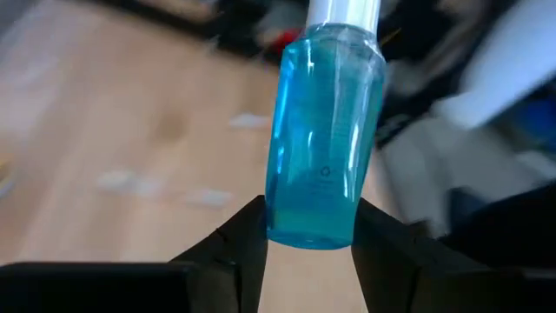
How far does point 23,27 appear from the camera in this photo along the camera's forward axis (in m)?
0.458

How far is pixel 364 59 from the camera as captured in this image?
8.3cm

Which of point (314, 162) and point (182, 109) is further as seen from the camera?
point (182, 109)

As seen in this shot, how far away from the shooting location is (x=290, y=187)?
0.087m

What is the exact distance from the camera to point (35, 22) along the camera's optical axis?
0.475 m

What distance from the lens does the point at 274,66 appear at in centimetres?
71.0

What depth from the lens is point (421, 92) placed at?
83.3 cm

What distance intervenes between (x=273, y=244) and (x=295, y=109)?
36.5cm

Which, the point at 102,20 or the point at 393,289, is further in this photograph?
the point at 102,20

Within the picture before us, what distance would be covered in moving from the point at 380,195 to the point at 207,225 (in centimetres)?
37.8

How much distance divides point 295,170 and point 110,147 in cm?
40.3

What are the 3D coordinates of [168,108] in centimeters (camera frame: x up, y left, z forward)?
(8.9, 19.7, 49.0)

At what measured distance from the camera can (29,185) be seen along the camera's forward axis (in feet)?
1.084

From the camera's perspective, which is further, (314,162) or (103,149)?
(103,149)

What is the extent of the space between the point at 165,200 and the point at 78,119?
17.7 centimetres

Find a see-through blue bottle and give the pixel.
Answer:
(326,130)

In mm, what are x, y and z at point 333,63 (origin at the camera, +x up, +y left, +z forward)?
(28, -15, 81)

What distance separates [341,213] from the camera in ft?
0.282
